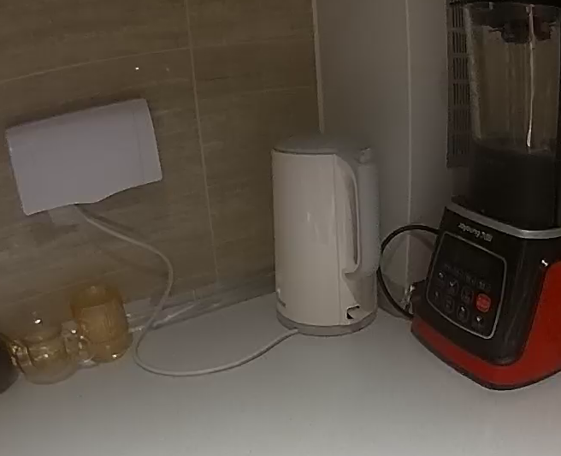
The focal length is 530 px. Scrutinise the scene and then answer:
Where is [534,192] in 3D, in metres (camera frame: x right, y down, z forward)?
(0.276, -0.049, 0.532)

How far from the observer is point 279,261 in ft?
2.396

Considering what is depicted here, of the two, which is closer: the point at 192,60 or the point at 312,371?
the point at 312,371

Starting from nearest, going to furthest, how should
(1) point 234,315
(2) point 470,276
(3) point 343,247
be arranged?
(2) point 470,276 → (3) point 343,247 → (1) point 234,315

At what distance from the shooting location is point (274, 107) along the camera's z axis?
2.592 feet

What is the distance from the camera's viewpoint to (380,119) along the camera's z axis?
2.331 feet

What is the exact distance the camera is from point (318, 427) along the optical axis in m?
0.528

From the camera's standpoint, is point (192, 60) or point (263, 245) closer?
point (192, 60)

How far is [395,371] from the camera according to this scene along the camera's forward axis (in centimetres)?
61.6

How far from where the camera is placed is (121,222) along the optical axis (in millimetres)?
714

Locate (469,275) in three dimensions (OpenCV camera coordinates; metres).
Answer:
(0.219, 0.049, 0.585)

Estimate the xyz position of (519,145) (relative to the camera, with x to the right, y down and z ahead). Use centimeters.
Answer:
(26.2, -10.1, 53.8)

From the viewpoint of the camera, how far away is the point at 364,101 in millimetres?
730

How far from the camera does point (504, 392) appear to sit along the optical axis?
0.557 meters

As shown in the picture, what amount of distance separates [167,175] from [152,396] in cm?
30.7

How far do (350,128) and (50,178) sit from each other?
42.6cm

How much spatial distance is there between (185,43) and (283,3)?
0.167 metres

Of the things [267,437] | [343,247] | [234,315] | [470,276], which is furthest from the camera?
[234,315]

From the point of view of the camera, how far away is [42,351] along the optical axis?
63.1cm

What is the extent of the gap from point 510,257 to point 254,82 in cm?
43.8

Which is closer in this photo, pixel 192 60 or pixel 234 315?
pixel 192 60

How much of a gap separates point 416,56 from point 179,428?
0.538 meters

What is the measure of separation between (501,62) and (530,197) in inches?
6.17
